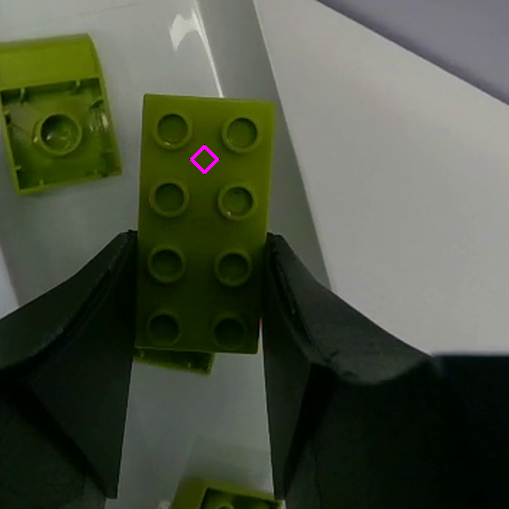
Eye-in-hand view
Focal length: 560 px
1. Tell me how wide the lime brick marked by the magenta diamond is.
3.1 cm
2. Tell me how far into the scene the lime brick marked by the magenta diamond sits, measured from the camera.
13.5 cm
